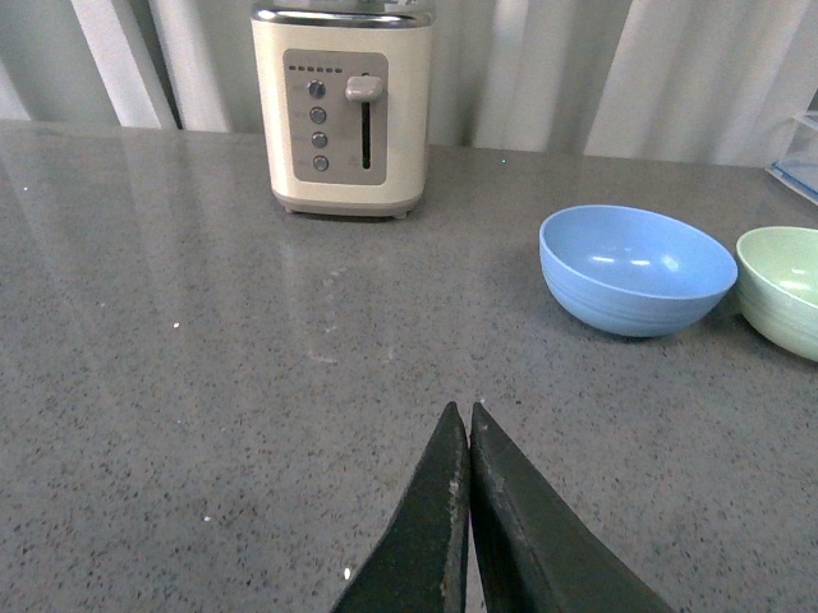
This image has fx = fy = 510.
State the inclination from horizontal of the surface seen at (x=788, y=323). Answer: Roughly 70 deg.
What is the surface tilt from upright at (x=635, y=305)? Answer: Roughly 14 deg.
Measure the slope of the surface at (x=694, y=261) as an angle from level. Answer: Roughly 66 deg.
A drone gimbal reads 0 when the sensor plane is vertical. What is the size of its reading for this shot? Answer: Roughly 34 deg.
